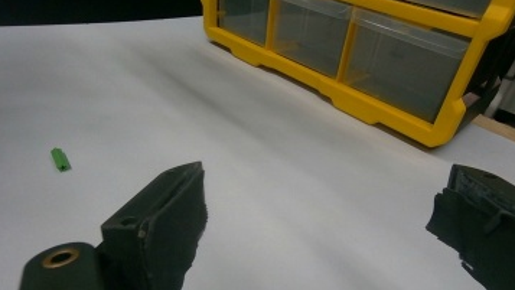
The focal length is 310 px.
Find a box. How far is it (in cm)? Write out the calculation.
Location: (406, 56)
Opposite edges: (352, 52), (450, 82)
Apparent span = √((450 − 352)² + (82 − 52)²) = 102 px
Actual span ≈ 10.5 cm
Distance from the camera = focal length × actual span / apparent span = 310 × 10.5 / 102 = 31.9 cm
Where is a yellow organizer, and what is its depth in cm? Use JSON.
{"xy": [361, 44], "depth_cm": 32.7}
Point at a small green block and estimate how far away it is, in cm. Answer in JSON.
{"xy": [59, 159], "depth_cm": 22.8}
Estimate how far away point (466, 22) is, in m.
0.248
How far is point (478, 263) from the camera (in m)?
0.078
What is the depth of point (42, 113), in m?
0.282
